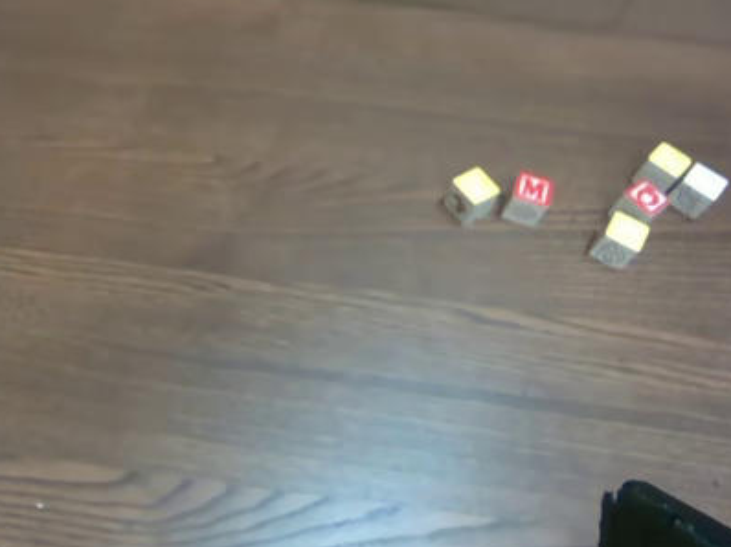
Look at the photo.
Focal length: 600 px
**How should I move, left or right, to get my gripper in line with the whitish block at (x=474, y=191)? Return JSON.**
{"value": "right"}

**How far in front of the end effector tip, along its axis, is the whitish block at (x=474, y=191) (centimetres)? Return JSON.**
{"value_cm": 41.2}

